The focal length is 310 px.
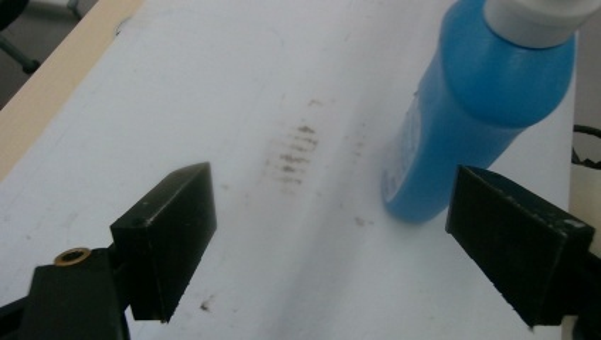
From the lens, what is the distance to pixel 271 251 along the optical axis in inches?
10.15

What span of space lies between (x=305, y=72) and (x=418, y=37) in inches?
5.31

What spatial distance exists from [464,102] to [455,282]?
0.168m

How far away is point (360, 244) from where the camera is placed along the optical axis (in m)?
0.257

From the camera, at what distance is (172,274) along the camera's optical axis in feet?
0.251

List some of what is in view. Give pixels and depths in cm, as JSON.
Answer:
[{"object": "blue bottle", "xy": [469, 119], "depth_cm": 13.6}]

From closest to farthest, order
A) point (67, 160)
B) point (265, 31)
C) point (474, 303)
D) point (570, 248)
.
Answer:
point (570, 248)
point (474, 303)
point (67, 160)
point (265, 31)

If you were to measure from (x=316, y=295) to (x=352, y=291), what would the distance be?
0.028 meters

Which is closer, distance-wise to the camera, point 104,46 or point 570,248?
point 570,248

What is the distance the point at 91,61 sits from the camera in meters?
0.376

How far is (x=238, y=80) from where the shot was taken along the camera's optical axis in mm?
334

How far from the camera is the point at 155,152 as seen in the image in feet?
0.997

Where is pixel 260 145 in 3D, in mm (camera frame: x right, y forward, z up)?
(-40, 300, 24)

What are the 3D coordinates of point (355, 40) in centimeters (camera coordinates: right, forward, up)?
(6.1, 34.7, 14.7)

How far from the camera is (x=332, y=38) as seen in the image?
1.149ft

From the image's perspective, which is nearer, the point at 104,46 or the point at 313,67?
the point at 313,67

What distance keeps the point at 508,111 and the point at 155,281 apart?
141 millimetres

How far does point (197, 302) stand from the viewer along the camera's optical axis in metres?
0.245
